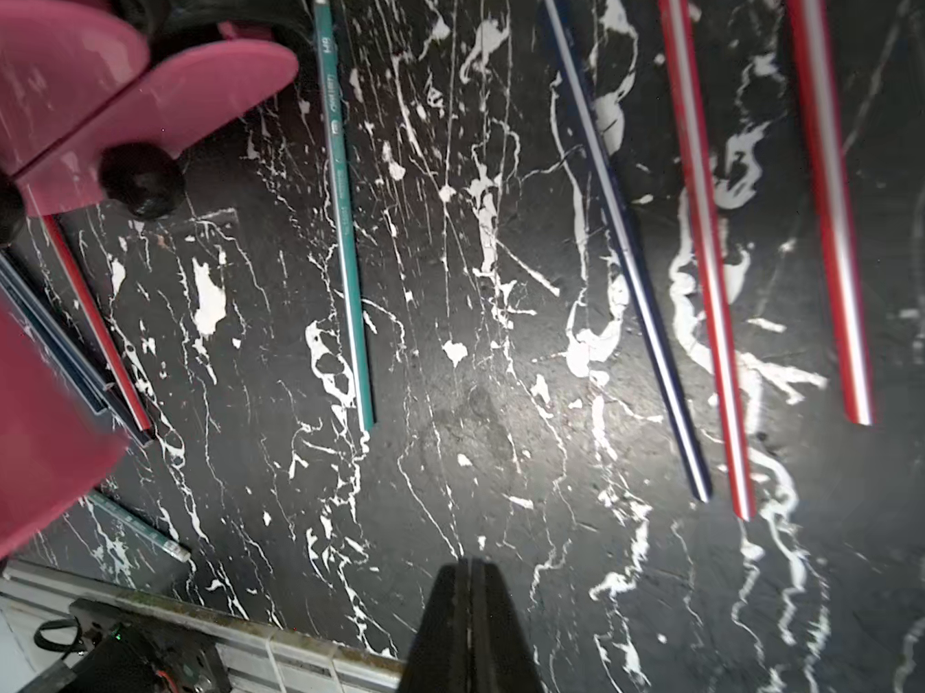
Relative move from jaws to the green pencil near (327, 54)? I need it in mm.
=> left by 57 mm, up by 96 mm, forward by 140 mm
